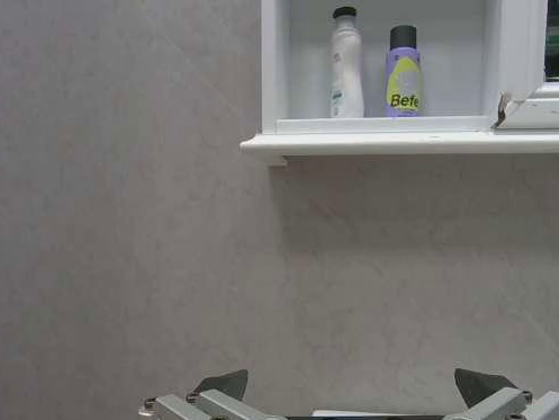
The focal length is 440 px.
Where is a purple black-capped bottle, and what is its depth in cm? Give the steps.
Pixel: (403, 73)
Endpoints: (386, 70), (420, 70)
Apparent span = 420 - 386 = 34 px
Physical span ≈ 4.2 cm
Distance from the camera = focal length · physical span / apparent span = 440 · 4.2 / 34 = 54.4 cm
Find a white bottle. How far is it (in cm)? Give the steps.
Pixel: (348, 101)
Endpoints: (333, 62), (361, 62)
Apparent span = 361 - 333 = 28 px
Physical span ≈ 3.7 cm
Distance from the camera = focal length · physical span / apparent span = 440 · 3.7 / 28 = 58.1 cm
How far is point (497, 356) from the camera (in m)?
0.636
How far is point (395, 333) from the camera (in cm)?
65.3
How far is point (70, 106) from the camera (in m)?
0.680
